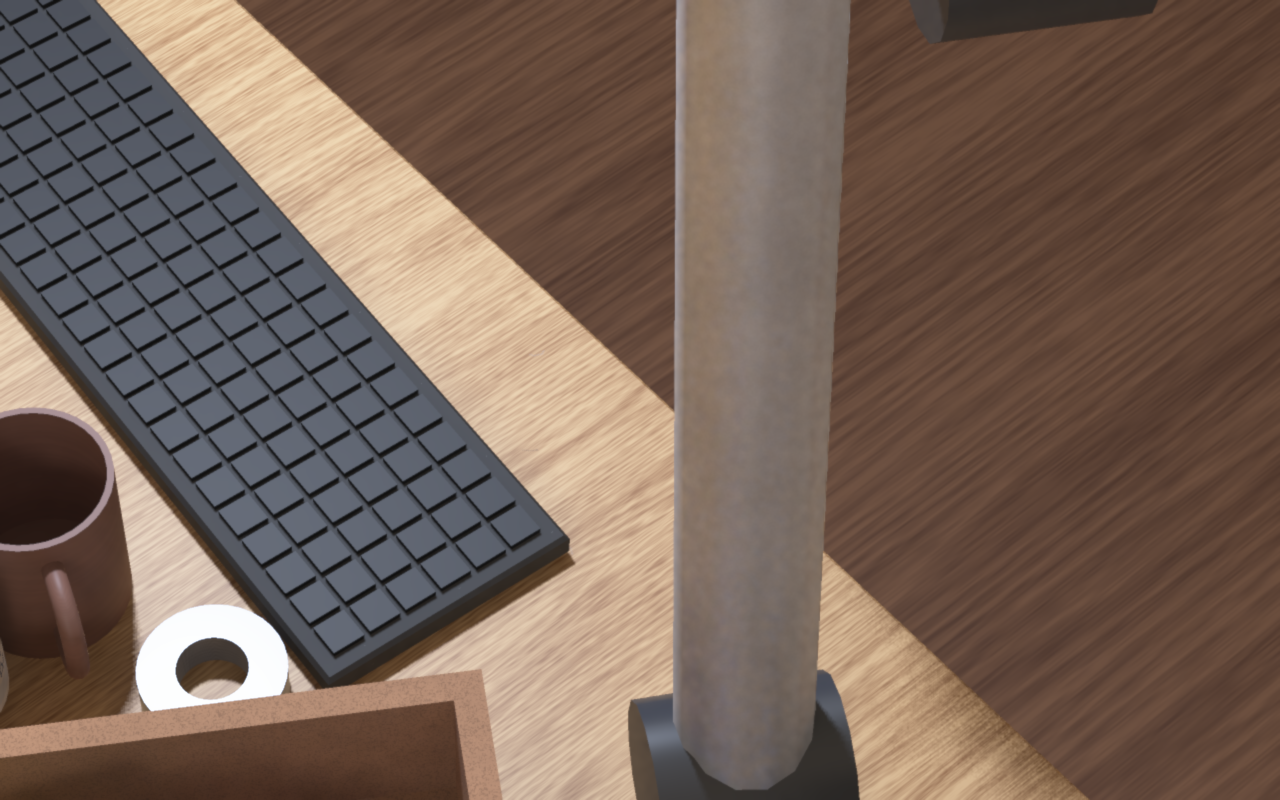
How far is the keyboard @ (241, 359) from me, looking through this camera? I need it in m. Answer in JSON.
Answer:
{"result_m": 1.56}
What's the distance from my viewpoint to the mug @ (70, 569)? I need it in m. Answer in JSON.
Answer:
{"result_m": 1.43}
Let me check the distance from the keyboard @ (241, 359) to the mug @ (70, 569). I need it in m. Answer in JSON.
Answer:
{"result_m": 0.17}
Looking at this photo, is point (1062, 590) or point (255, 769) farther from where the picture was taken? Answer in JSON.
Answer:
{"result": "point (1062, 590)"}
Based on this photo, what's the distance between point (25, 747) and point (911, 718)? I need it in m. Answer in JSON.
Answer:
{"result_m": 0.38}
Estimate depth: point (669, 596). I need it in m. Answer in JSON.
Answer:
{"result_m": 1.51}
